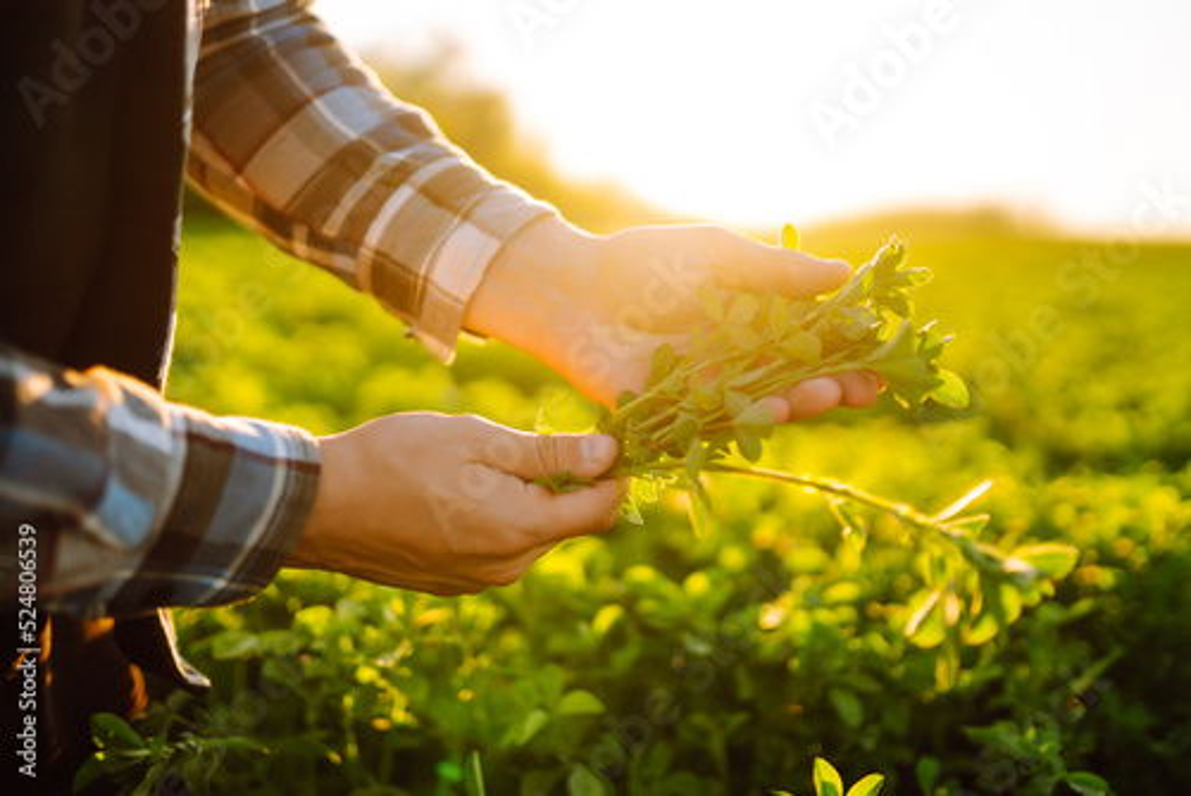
- width (the green leaf at [1049, 558]): 1.5 cm
- the green leaf at [1049, 558] distance to camera: 52.2 cm
- the green leaf at [1049, 558] longest visible dimension: 2.9 cm
